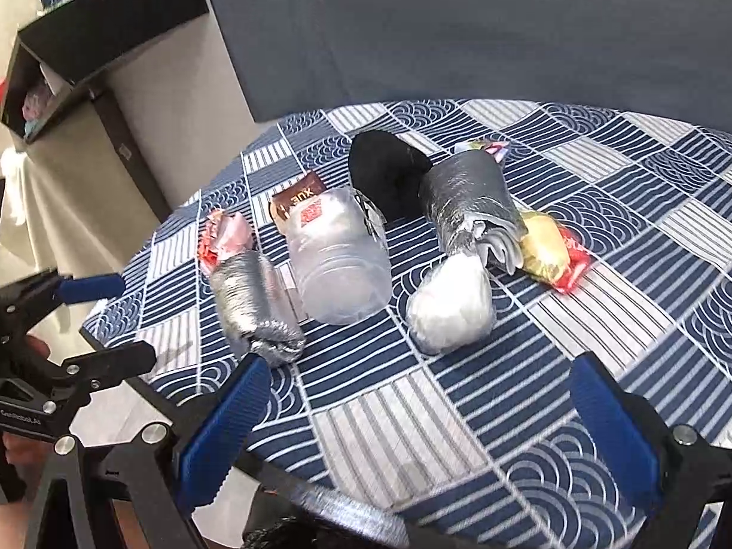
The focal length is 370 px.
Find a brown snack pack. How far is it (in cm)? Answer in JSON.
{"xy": [289, 195], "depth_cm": 33.7}
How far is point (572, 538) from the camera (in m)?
0.120
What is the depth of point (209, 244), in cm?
28.6
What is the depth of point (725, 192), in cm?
27.3
